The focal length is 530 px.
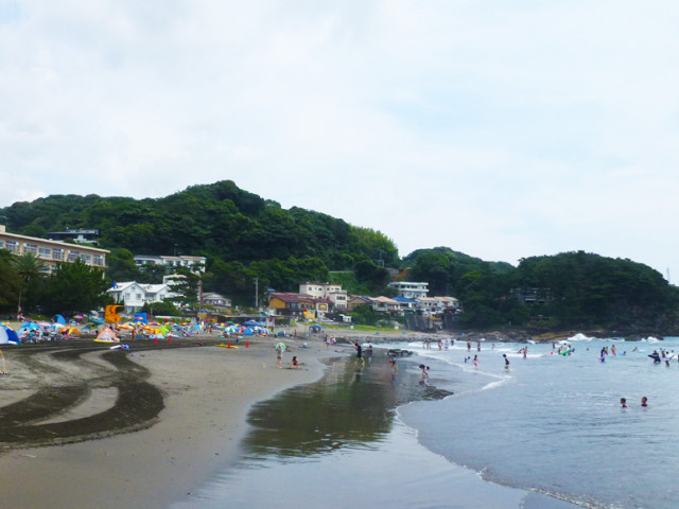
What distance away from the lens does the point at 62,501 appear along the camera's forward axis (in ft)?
23.2

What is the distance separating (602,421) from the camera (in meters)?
18.4

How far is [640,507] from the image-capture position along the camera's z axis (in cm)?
956

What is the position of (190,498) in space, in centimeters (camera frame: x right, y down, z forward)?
(-223, 366, 793)

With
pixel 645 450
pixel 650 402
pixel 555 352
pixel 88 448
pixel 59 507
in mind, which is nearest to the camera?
pixel 59 507

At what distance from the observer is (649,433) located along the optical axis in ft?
54.1

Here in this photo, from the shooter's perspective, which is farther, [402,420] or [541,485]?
[402,420]

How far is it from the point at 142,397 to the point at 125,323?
34889 millimetres

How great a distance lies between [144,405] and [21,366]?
778 cm

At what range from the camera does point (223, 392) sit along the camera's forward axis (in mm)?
19062

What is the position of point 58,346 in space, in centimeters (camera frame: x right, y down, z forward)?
(-1646, 538, 3109)

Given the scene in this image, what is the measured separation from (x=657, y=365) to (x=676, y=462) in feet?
139

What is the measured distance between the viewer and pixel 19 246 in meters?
63.5

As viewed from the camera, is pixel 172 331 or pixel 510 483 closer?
pixel 510 483

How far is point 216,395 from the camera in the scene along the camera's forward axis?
725 inches

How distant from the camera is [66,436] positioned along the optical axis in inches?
396

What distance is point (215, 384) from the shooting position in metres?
21.0

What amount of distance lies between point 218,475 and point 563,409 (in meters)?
16.1

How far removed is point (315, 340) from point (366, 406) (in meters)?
46.5

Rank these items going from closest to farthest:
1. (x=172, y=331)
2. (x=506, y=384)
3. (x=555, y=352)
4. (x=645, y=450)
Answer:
(x=645, y=450) → (x=506, y=384) → (x=172, y=331) → (x=555, y=352)

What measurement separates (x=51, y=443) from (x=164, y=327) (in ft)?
138

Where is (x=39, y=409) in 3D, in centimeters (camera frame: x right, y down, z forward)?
(-685, 355, 1212)

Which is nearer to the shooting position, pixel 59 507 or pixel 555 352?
pixel 59 507
